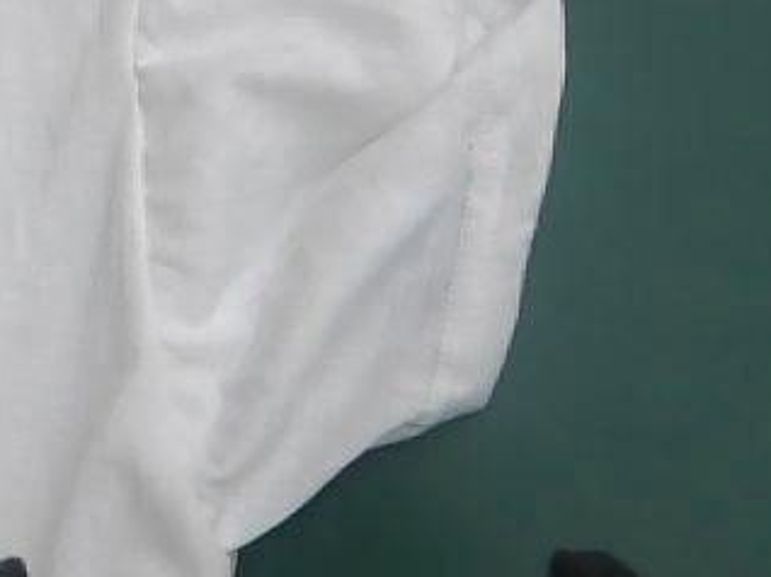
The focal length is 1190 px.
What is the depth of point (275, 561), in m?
0.300
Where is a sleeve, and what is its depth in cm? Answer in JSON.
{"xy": [347, 44], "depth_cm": 28.5}
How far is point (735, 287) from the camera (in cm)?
30.1
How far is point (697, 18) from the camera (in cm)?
30.8
